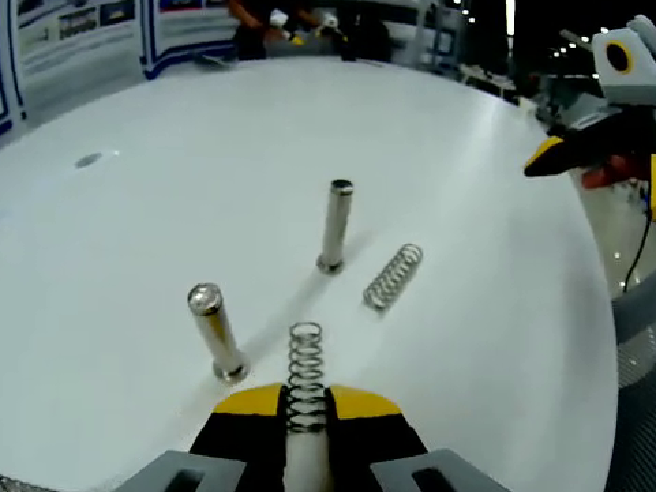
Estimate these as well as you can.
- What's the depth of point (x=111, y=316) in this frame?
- Around 129 millimeters
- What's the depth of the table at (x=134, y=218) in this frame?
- Around 194 millimeters
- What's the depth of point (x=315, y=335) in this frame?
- Around 142 millimeters
